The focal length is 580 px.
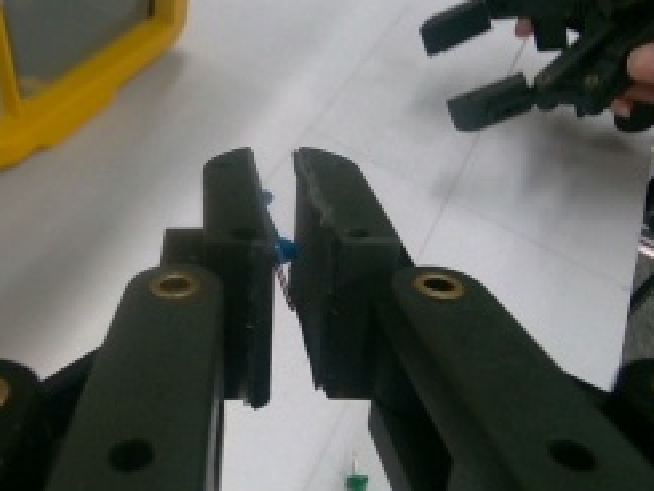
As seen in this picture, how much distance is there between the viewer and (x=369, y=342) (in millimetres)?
91

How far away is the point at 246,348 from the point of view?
0.292 feet

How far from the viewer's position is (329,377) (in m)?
0.095

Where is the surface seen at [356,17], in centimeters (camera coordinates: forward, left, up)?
(45.6, -2.1, 17.6)

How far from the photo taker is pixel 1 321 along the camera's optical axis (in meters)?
0.233

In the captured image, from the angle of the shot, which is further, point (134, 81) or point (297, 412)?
point (134, 81)

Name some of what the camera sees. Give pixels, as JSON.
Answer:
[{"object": "small blue pushpin", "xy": [284, 252]}]

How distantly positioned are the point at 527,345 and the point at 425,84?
1.234ft

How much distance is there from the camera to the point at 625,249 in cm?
36.7

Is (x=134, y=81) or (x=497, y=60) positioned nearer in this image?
(x=134, y=81)

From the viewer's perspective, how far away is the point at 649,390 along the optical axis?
6.9 cm

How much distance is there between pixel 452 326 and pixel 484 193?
1.004 ft

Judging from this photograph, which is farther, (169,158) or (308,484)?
(169,158)

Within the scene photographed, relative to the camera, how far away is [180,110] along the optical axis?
1.124 ft

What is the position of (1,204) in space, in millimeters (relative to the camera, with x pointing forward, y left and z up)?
(268, 162, 21)

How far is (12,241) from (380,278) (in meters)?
0.231

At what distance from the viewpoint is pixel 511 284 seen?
12.86 inches
